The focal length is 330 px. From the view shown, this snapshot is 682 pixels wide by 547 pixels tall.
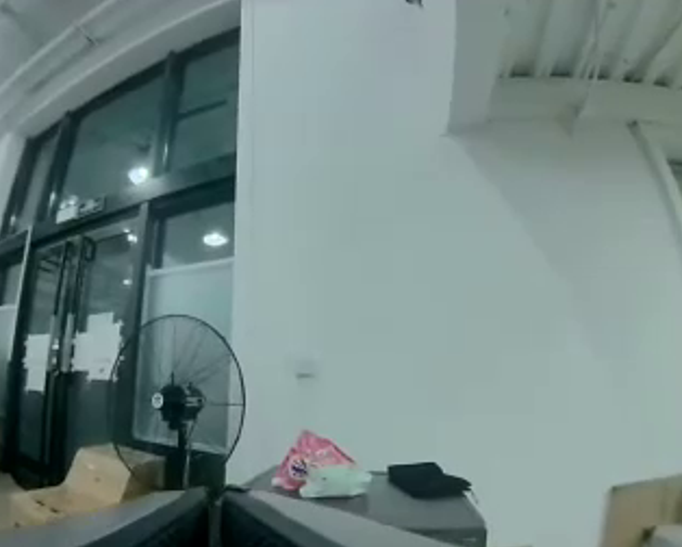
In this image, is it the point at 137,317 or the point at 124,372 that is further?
the point at 137,317

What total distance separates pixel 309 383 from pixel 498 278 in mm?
975

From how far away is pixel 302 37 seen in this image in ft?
7.362

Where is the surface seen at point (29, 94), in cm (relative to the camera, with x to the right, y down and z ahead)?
(-399.9, -281.1, 300.8)

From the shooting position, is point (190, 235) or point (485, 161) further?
point (190, 235)

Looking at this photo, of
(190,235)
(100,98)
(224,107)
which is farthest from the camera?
(100,98)

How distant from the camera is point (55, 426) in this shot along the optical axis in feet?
6.059

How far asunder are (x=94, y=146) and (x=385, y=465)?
4.165 metres

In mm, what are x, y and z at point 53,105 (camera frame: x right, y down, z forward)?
(-3544, -2494, 3087)

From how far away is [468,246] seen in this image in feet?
5.262

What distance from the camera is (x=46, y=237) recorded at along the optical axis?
8.157ft

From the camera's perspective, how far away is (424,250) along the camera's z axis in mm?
1621

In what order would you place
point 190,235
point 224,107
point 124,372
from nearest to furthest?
point 124,372 < point 190,235 < point 224,107

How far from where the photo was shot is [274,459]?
137.3cm

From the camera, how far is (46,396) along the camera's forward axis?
75.90 inches

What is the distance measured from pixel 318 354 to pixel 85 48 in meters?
4.437

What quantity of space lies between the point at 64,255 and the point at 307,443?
117.83 inches

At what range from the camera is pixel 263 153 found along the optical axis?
1940 millimetres

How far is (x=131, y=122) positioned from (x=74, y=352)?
254.8 cm

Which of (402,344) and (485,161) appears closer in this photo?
(402,344)

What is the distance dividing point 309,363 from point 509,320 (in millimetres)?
911

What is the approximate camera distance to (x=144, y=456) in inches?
56.98

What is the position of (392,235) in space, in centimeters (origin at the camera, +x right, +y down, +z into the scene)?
(24.6, -18.2, 166.4)
